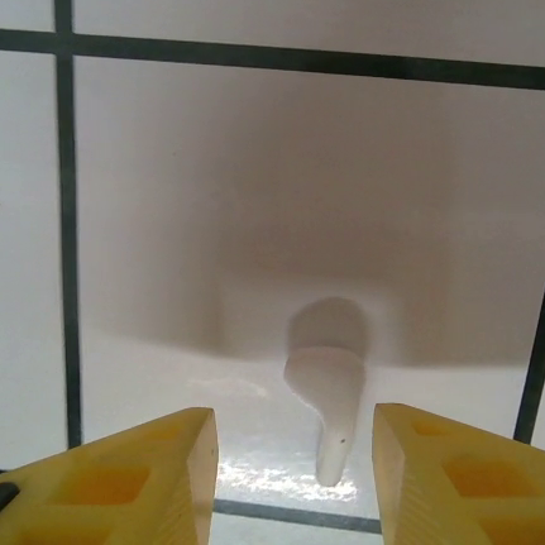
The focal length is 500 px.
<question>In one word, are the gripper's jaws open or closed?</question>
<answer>open</answer>
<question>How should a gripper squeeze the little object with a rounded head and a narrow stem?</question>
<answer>gently, with light pressure</answer>
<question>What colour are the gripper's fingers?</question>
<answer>yellow</answer>
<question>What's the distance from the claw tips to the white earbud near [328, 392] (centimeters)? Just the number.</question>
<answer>1.7</answer>
